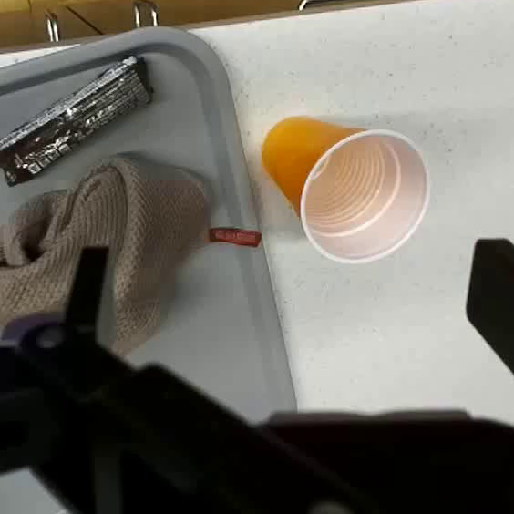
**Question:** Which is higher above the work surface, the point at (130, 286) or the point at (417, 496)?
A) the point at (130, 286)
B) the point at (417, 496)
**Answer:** B

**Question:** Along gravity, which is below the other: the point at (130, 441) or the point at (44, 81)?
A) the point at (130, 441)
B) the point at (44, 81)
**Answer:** B

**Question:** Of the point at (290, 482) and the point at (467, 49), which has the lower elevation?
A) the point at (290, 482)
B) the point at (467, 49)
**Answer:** B

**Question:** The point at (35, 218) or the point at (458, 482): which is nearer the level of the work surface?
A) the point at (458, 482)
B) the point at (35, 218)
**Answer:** B

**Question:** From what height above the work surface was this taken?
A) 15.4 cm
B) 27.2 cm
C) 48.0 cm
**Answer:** C

